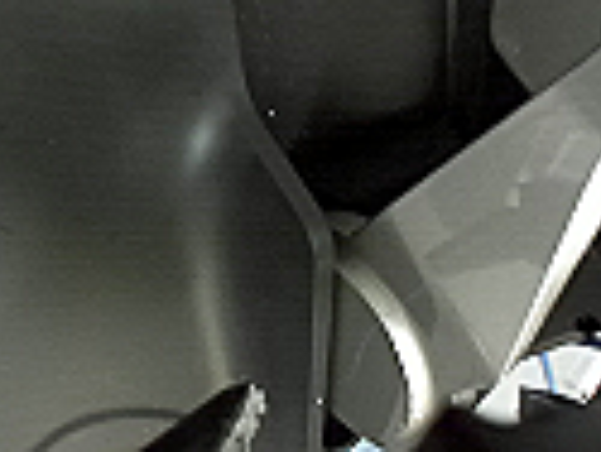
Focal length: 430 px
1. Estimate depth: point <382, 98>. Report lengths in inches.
10.5 inches
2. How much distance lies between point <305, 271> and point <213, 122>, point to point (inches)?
2.7 inches
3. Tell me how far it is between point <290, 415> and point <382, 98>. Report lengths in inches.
7.6 inches
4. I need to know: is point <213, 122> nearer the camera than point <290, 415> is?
Yes
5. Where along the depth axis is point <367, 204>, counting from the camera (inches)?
8.1 inches
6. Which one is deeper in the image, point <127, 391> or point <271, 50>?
Point <271, 50>
